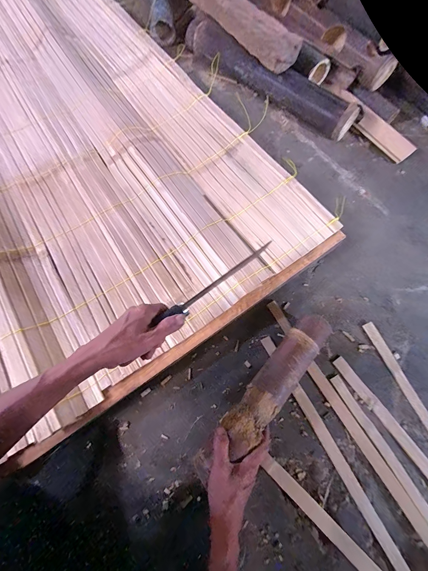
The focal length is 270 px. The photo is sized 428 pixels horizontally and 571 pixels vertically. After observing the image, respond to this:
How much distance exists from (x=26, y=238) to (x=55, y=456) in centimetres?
42.9

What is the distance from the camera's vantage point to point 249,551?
1.473 ft

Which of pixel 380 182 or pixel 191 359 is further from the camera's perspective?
pixel 380 182

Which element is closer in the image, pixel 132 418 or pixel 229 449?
pixel 229 449

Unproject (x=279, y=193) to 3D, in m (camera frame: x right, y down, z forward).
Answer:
(0.157, -0.220, 0.636)

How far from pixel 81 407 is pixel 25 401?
172mm

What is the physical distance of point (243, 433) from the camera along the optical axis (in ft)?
1.44

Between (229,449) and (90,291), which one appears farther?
(90,291)

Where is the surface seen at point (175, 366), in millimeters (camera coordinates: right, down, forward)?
(-79, 165, 545)

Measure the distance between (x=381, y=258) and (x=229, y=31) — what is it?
2.419ft

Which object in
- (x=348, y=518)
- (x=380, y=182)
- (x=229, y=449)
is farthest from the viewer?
(x=380, y=182)

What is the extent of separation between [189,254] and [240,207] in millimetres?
174

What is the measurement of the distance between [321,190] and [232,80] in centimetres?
44.5

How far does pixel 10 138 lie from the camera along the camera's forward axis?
684 millimetres

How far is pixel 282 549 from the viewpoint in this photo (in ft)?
1.49

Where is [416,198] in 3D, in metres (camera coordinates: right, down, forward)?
(0.541, -0.232, 0.712)

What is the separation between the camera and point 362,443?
1.670ft

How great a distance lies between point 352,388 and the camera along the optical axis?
1.769 ft

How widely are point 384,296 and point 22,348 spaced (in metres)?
0.76

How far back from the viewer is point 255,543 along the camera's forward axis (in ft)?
1.49

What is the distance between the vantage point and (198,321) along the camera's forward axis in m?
0.53

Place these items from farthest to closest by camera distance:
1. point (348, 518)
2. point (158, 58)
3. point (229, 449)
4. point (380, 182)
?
1. point (158, 58)
2. point (380, 182)
3. point (348, 518)
4. point (229, 449)

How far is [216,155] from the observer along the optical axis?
2.236ft
